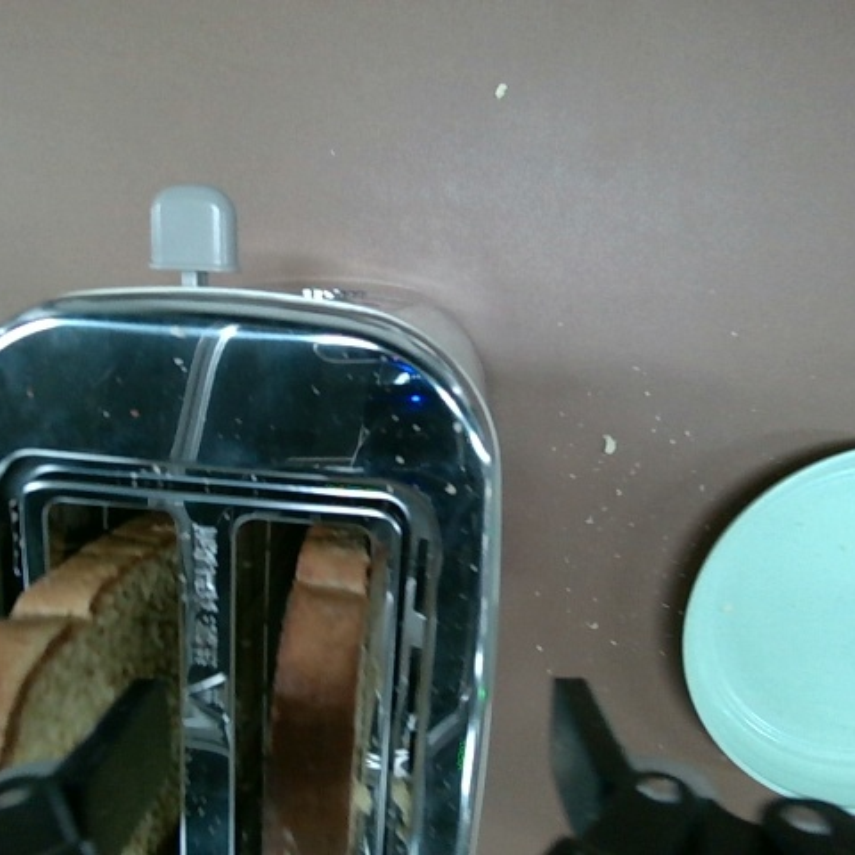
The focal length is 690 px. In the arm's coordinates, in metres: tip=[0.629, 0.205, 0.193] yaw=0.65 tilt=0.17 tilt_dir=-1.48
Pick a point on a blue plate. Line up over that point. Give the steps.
Blue plate: pixel (829, 615)
Where the gripper would land: (361, 695)
Offset right in the picture ≈ 0.210 m
Offset up in the picture ≈ -0.078 m, ignoring height (the point only appears above the landing spot because of the viewpoint)
Picture right, in the arm's axes = (cos(yaw), sin(yaw)) = (cos(0.65), sin(0.65)) = (0.796, 0.605)
Picture up, in the arm's axes = (-sin(yaw), cos(yaw)) = (-0.605, 0.796)
Move = offset right × picture right + offset up × picture up = 0.210 × (0.796, 0.605) + (-0.078) × (-0.605, 0.796) = (0.214, 0.065) m
New position = tip + move = (0.629, 0.205) + (0.214, 0.065) = (0.843, 0.270) m
Distance to move = √(0.214² + 0.065²) = 0.224 m
Lined up before the move (within 0.02 m)? 0.224 ≥ 0.02, so no
